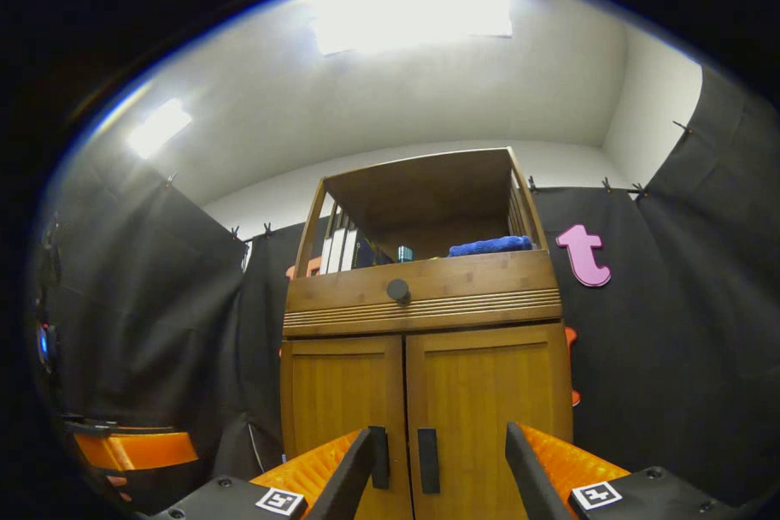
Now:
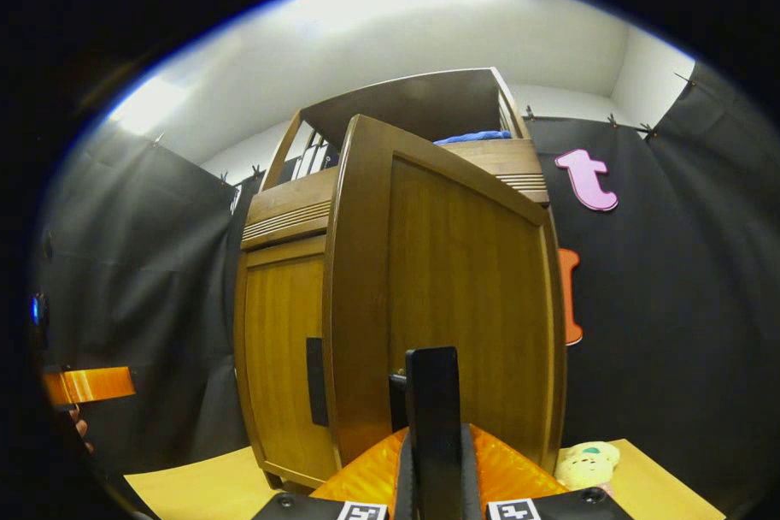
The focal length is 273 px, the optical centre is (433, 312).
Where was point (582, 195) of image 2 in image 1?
[579, 273]
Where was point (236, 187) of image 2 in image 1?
[246, 243]
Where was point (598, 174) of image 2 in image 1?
[593, 248]
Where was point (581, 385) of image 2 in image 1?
[579, 439]
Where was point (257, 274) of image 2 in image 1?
[304, 362]
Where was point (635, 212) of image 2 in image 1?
[625, 282]
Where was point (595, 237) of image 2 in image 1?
[591, 312]
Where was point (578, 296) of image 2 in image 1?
[576, 366]
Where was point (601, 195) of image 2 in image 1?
[596, 271]
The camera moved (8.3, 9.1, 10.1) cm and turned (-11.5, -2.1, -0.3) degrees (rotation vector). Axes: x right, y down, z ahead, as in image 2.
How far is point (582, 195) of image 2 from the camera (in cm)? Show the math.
In image 1: (579, 273)
Lens distortion: too large to triangulate
Depth by eye ~ 70.4 cm
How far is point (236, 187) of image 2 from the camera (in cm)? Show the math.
In image 1: (246, 243)
Lens distortion: too large to triangulate
Depth by eye ~ 106.1 cm
